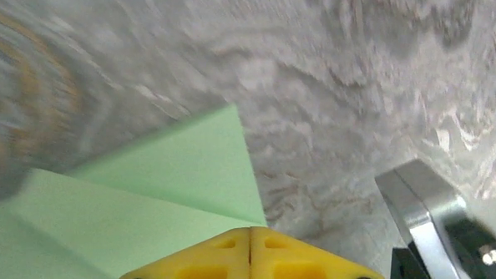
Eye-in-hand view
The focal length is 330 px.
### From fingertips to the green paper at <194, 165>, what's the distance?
Around 0.050 metres to the green paper at <194, 165>.

